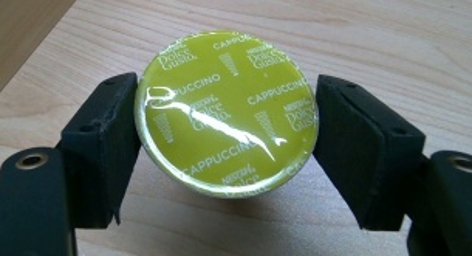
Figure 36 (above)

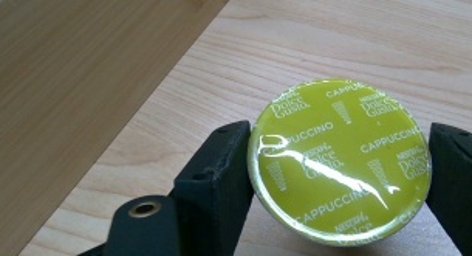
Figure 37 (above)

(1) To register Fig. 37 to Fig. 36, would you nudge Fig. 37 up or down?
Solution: up
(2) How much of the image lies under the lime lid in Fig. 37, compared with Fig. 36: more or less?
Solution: less
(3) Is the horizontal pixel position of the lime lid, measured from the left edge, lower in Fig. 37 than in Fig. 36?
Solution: no
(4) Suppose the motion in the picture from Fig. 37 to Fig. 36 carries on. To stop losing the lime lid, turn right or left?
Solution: left
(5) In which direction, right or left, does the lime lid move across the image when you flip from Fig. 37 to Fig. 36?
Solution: left
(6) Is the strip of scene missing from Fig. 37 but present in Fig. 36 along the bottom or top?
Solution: bottom
